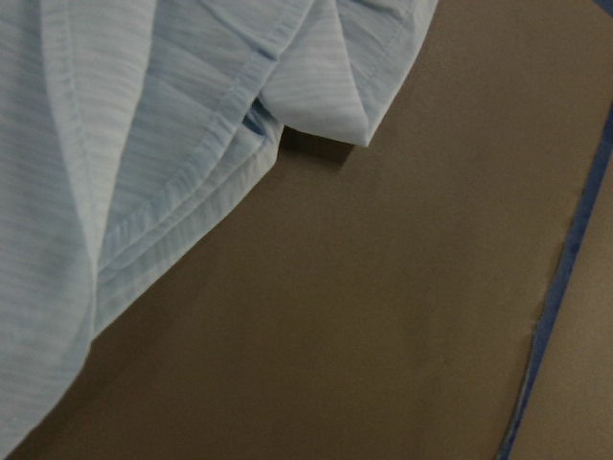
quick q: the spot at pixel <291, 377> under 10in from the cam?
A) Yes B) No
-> A
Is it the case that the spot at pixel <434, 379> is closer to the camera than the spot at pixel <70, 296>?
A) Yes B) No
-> B
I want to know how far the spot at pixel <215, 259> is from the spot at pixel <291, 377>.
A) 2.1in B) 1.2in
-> A
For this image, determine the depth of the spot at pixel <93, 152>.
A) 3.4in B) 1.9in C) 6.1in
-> C
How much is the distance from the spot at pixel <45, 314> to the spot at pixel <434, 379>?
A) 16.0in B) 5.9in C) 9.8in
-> B
